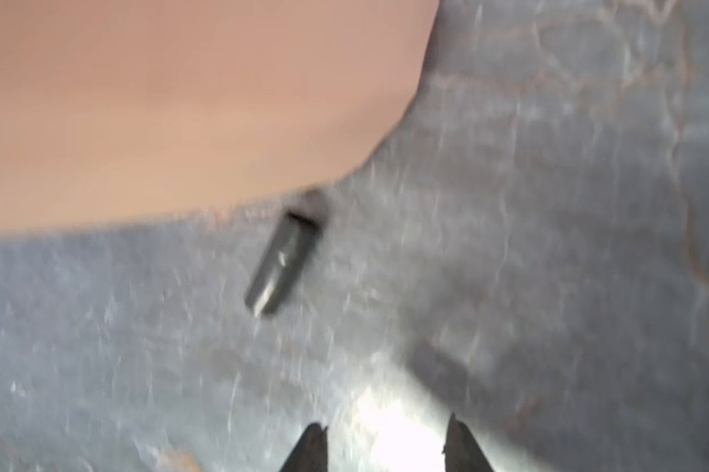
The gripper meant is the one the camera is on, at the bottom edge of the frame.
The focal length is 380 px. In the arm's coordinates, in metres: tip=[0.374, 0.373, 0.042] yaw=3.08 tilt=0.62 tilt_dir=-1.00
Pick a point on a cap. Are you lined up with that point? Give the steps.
Cap: at (285, 260)
Spot straight below the gripper: (413, 402)
Error right in the picture ≈ -0.046 m
Error up in the picture ≈ 0.041 m
Picture right, in the arm's axes = (cos(yaw), sin(yaw)) = (cos(3.08), sin(3.08)) = (-0.998, 0.062)
Picture up, in the arm's axes = (-sin(yaw), cos(yaw)) = (-0.062, -0.998)
Move = error right * picture right + error up * picture up = -0.046 * (-0.998, 0.062) + 0.041 * (-0.062, -0.998) = (0.043, -0.044) m
New position = tip + move = (0.374, 0.373) + (0.043, -0.044) = (0.417, 0.329) m
Length of the move = sqrt(0.043^2 + (-0.044)^2) = 0.062 m
Lined up (within 0.02 m)? 0.062 >= 0.02, so no
